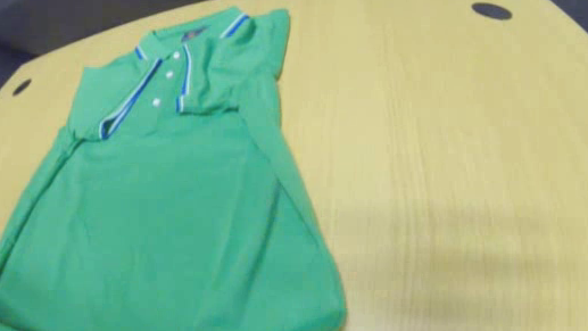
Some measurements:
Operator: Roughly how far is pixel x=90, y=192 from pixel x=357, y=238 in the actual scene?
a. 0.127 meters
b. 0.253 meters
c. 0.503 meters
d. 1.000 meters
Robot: b.
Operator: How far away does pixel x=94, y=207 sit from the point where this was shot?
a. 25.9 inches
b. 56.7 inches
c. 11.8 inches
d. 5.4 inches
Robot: c.
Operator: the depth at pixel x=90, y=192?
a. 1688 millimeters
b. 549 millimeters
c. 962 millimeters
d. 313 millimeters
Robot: d.
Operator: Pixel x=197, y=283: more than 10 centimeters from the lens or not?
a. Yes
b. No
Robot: a.
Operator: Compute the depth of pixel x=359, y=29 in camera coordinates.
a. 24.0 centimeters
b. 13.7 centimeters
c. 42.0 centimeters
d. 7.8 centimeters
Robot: c.
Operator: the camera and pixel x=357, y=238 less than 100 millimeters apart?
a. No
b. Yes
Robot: a.
